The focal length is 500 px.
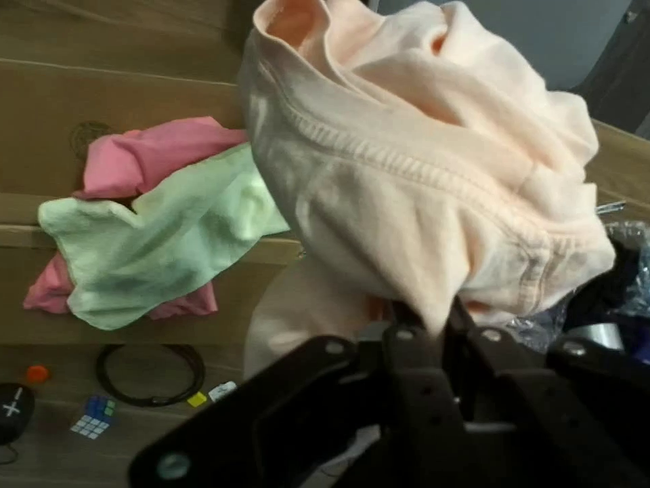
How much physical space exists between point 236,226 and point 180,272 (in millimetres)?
78

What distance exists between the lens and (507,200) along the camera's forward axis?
0.478ft

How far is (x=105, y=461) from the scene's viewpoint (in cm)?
119.1

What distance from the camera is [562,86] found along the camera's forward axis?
3.298 feet

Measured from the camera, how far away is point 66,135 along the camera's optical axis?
51.3cm

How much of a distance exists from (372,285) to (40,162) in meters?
0.499

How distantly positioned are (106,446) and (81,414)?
122mm

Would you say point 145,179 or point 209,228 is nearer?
point 145,179

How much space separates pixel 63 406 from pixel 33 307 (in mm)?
598

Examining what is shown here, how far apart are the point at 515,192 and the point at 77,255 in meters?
0.511

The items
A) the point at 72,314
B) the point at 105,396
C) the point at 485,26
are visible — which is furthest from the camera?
the point at 105,396

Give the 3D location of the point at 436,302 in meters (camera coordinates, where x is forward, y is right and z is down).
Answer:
(0.137, 0.031, 0.016)

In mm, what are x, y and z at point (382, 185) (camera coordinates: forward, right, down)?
(141, 16, -17)

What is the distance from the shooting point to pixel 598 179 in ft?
3.095

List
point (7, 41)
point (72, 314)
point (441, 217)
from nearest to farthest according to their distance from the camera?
1. point (441, 217)
2. point (7, 41)
3. point (72, 314)

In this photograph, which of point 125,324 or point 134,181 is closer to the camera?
point 134,181

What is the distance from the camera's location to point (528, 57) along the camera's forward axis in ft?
3.169

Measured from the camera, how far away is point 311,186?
148mm

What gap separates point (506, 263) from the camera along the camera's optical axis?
0.147m

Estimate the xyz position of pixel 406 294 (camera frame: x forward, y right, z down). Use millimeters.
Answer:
(138, 23, 14)

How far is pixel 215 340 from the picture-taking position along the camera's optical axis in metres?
0.683

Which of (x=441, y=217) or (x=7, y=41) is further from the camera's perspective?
(x=7, y=41)

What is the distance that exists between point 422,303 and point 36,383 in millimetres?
1121
